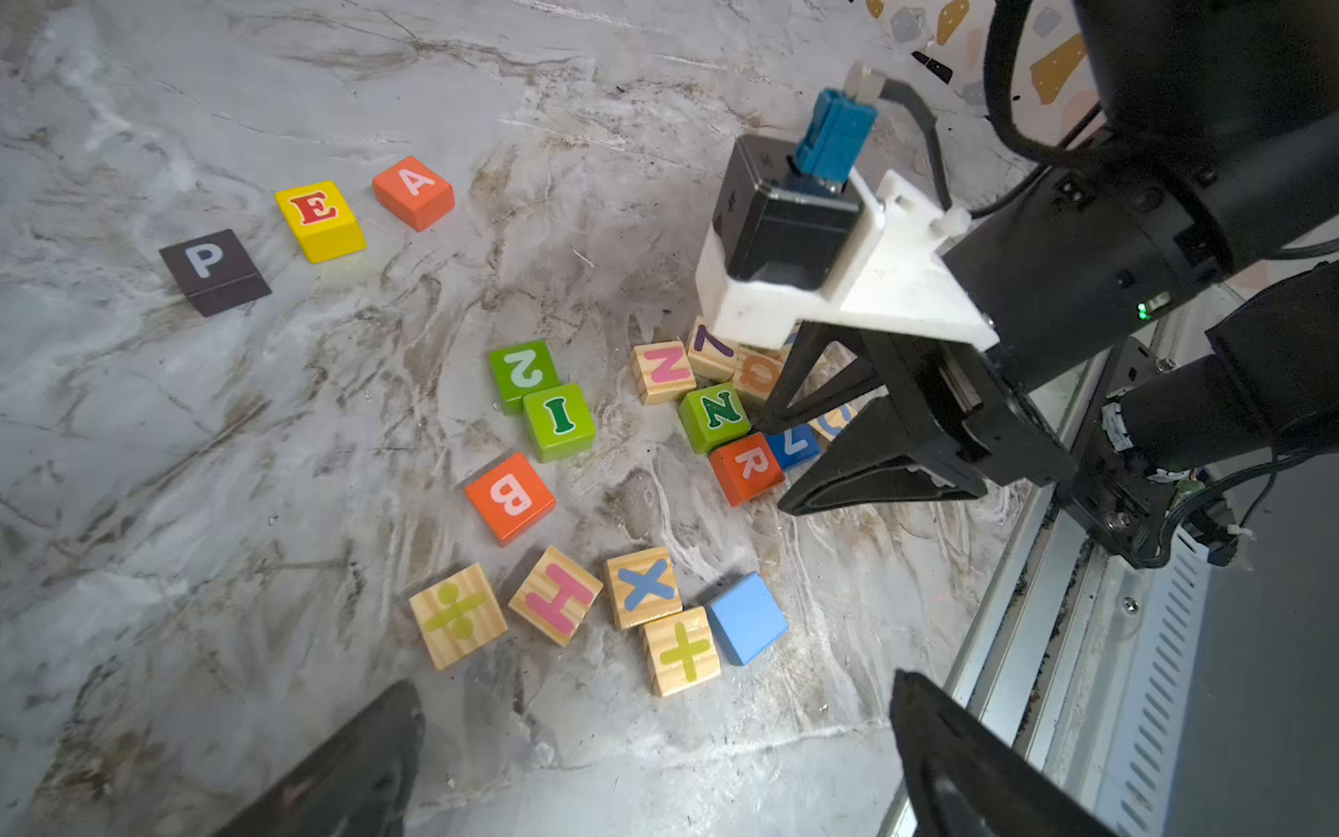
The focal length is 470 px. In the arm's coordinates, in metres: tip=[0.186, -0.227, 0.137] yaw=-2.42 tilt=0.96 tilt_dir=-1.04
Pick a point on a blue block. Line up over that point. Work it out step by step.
Blue block: pixel (746, 617)
Where the gripper would land: (584, 693)
Gap right in the picture ≈ 0.073 m
Gap up in the picture ≈ 0.029 m
Picture right, in the arm's axes = (cos(yaw), sin(yaw)) = (cos(-2.42), sin(-2.42)) = (-0.751, -0.661)
Picture up, in the arm's axes = (-sin(yaw), cos(yaw)) = (0.661, -0.751)
Move = gap right · picture right + gap up · picture up = 0.073 · (-0.751, -0.661) + 0.029 · (0.661, -0.751) = (-0.036, -0.070) m
New position = tip + move = (0.186, -0.227) + (-0.036, -0.070) = (0.150, -0.297) m
Length of the move = √((-0.036)² + (-0.070)²) = 0.079 m
Lined up to begin with (within 0.02 m)? 0.079 ≥ 0.02, so no
